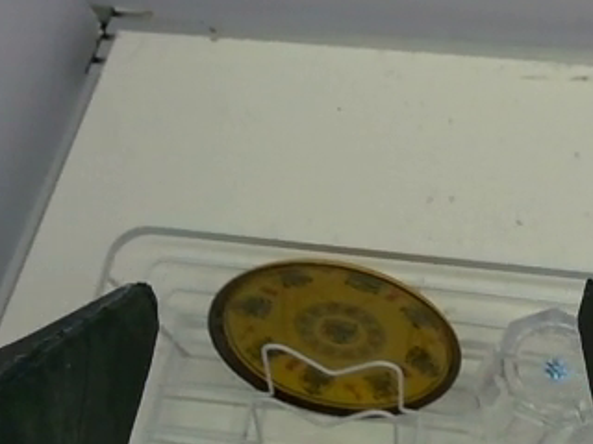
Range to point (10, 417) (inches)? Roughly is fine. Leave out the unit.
4
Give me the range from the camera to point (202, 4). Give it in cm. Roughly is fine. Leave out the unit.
68
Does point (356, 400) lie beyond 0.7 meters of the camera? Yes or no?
No
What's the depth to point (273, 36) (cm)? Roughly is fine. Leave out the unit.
67
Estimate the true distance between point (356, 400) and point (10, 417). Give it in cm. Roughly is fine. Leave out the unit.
38
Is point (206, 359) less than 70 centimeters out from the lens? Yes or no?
Yes
